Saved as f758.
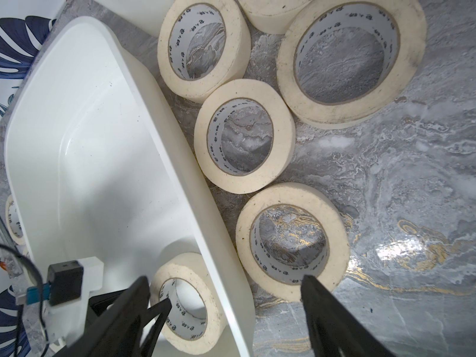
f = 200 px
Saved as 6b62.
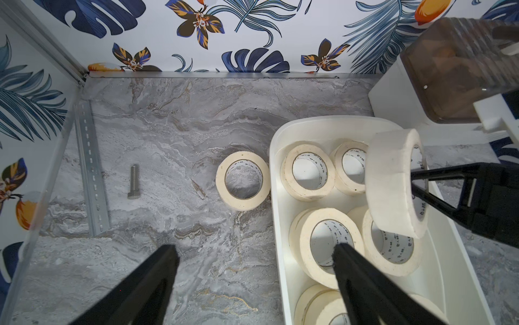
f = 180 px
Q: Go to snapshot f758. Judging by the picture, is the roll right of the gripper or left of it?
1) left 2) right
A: 2
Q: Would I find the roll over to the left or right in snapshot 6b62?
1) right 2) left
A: 1
